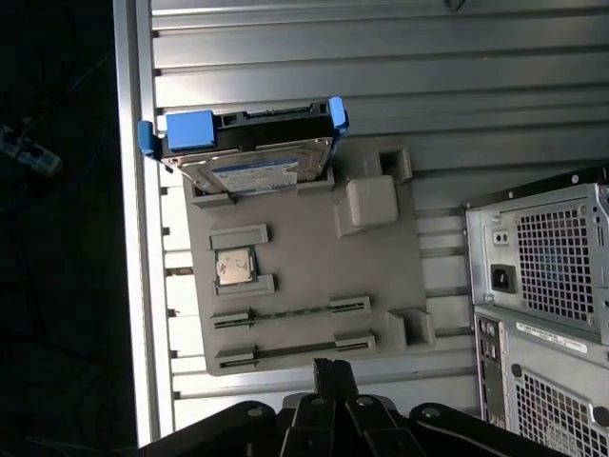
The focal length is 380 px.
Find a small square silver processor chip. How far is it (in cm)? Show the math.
Location: (233, 262)
Endpoints: (216, 269), (253, 264)
Apparent size = √((253 - 216)² + (269 - 264)²) = 37 px
Real size ≈ 3.5 cm
Distance = focal length · real size / apparent size = 380 · 3.5 / 37 = 35.9 cm
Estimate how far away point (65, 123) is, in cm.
118.0
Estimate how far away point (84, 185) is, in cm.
117.3
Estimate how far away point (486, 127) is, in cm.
37.9
